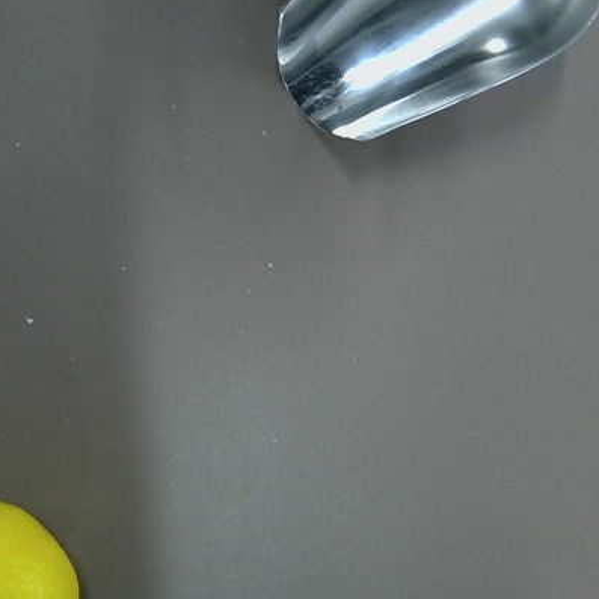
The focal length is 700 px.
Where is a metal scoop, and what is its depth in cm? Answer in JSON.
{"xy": [432, 8], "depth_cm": 30.4}
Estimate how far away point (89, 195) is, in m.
0.33
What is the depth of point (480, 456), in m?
0.35
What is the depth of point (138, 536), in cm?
34.6
